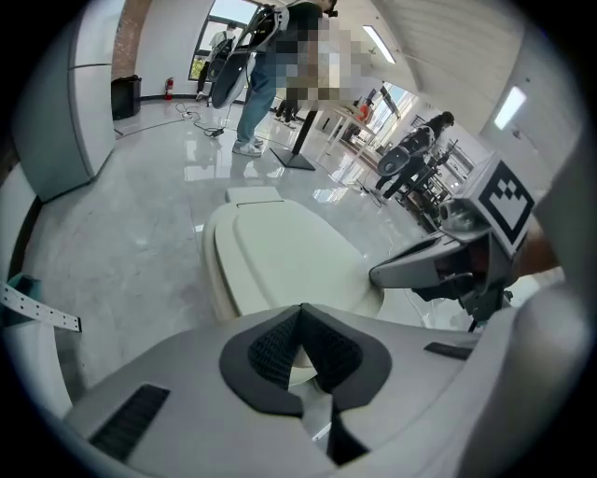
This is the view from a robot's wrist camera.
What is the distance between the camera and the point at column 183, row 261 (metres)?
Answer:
0.450 metres
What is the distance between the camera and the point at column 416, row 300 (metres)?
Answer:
0.896 metres
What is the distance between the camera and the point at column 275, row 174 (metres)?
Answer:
1.071 metres
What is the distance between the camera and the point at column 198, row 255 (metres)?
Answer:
0.493 metres
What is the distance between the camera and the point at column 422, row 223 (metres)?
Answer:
2.514 metres
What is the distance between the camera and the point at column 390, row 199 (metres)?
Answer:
2.270 metres
